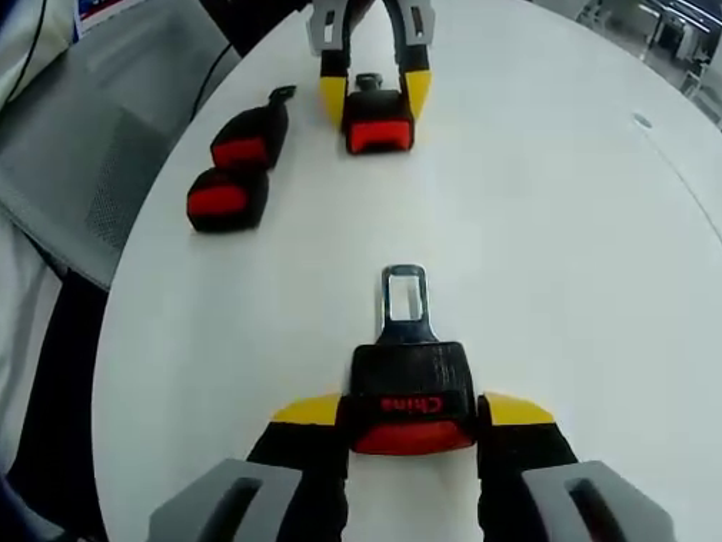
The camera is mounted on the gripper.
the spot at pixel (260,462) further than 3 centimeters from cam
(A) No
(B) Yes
B
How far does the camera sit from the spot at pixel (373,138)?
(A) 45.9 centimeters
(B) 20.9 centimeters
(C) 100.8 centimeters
B
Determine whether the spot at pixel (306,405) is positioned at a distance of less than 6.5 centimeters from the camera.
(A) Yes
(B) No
B
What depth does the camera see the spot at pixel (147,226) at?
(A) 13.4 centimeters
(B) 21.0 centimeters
B
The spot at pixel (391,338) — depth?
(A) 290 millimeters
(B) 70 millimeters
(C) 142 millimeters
C
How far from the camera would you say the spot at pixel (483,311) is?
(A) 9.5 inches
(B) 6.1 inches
B
